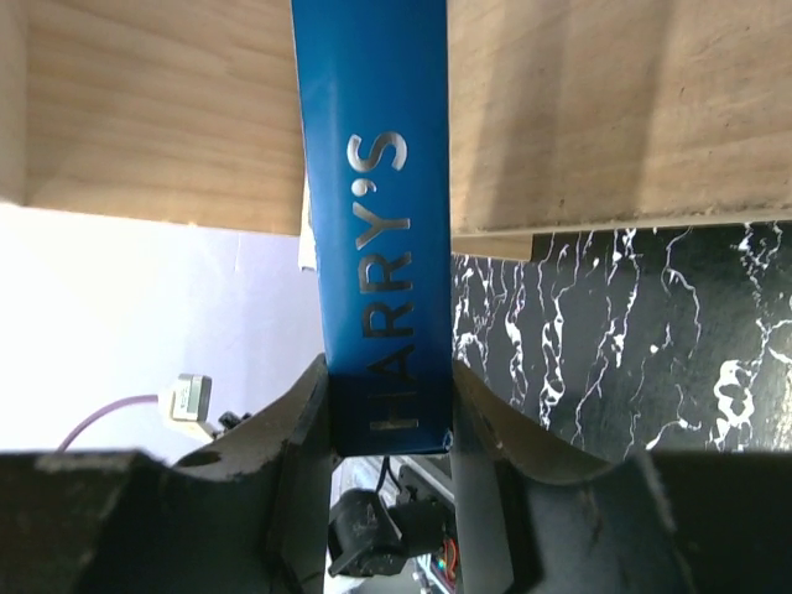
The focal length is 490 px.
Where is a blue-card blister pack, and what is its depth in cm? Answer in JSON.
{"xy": [373, 58], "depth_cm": 10.1}
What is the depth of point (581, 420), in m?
0.43
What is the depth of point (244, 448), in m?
0.08
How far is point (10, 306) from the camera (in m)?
0.61
